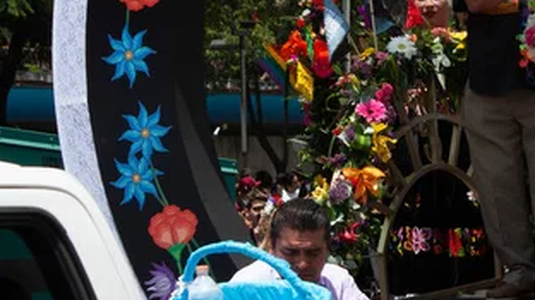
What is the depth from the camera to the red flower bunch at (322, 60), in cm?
702.3
